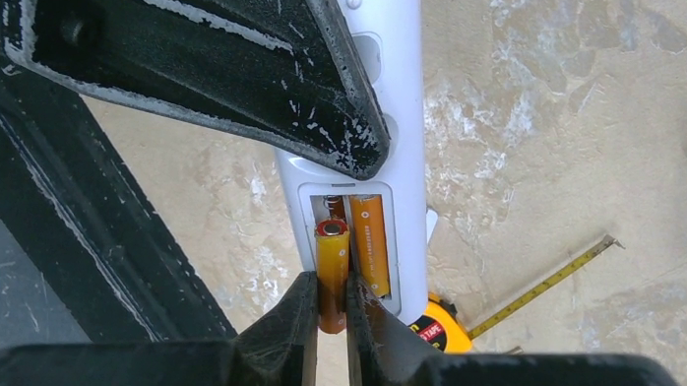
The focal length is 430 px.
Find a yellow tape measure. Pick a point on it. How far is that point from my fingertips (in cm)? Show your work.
Where the fingertips would meet: at (334, 281), depth ≈ 14.8 cm
Yellow tape measure: at (608, 241), depth ≈ 26.9 cm
Forward = object depth - fingertip depth = 26.9 - 14.8 = 12.1 cm
Right of the fingertips ≈ 17.3 cm
Down from the fingertips ≈ -0.3 cm
Total distance = √(forward² + right² + down²) = √(12.1² + 17.3² + (-0.3)²) = 21.1 cm
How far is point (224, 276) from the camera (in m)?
0.306
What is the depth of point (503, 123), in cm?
25.9
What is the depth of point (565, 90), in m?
0.250
